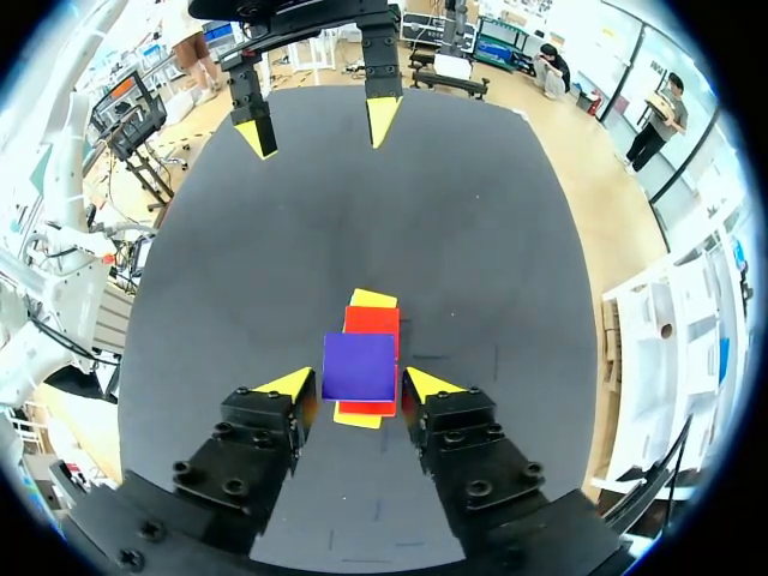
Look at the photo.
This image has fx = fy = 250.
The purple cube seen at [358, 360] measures 3.0 cm across.
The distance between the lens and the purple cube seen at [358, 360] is 10.3 cm.
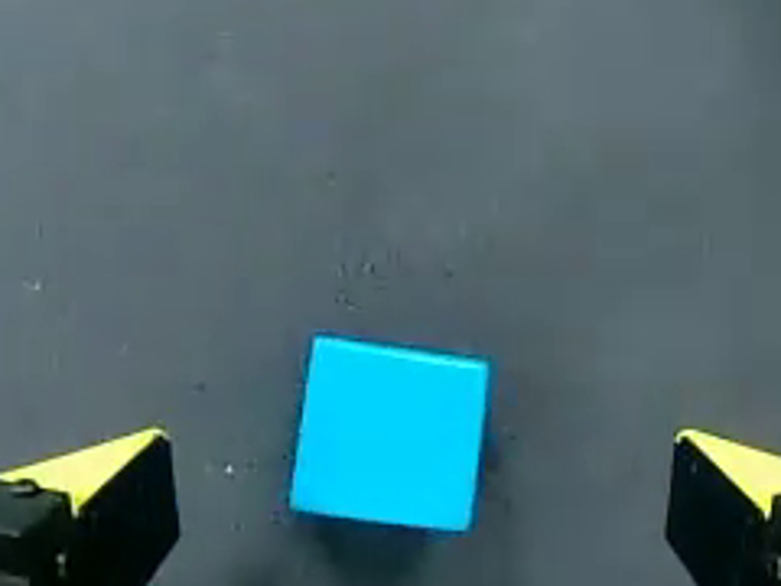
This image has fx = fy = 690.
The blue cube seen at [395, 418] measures 2.9 cm across.
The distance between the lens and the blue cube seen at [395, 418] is 10.8 cm.
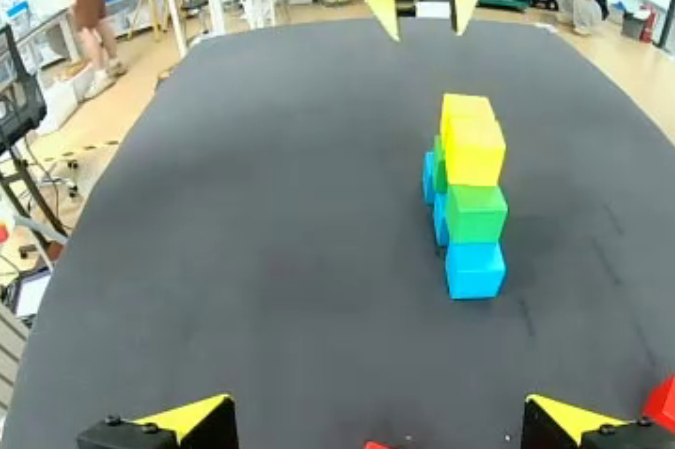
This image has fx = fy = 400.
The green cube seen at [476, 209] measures 3.4 cm across.
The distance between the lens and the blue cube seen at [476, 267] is 23.5 cm.
